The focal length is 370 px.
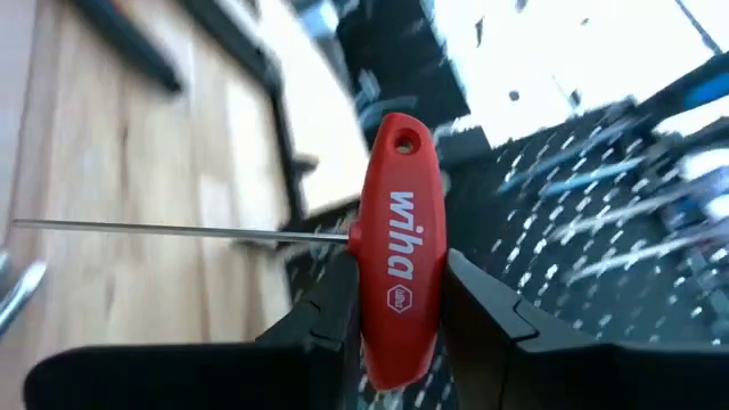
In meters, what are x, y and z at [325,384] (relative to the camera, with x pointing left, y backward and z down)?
(0.006, -0.050, 0.024)

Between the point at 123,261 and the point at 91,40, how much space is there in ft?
0.609

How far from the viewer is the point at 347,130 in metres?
1.226

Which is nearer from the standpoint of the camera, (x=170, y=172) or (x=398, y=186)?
(x=398, y=186)

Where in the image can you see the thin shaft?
(171, 231)

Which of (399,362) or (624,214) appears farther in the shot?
(624,214)

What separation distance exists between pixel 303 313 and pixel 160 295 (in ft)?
0.838

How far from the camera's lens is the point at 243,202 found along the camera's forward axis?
17.07 inches

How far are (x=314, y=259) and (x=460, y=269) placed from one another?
0.328 meters

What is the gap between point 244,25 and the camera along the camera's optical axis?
23.08 inches

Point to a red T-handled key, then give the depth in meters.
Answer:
(398, 251), 0.095 meters

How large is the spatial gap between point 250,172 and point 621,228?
0.426 m

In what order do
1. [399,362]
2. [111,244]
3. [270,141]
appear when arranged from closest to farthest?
[399,362] → [111,244] → [270,141]

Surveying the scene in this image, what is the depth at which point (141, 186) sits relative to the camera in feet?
0.960

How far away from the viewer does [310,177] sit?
699mm

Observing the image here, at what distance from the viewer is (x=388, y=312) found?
0.303ft

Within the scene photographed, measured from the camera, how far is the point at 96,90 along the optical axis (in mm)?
282

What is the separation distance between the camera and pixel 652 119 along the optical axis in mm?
374

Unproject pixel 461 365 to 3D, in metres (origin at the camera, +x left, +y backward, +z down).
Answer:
(-0.021, -0.082, 0.036)
